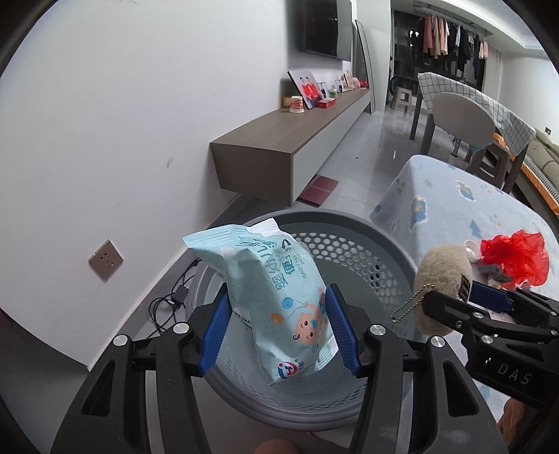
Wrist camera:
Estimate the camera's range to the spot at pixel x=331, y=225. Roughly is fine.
29 centimetres.
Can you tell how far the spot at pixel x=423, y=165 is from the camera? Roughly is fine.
45 centimetres.
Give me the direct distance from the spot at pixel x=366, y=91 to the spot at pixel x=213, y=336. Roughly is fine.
265 centimetres.
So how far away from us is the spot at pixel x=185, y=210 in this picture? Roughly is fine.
69 centimetres.
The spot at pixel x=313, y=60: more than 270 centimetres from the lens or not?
No.
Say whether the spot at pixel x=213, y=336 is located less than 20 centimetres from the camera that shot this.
Yes.
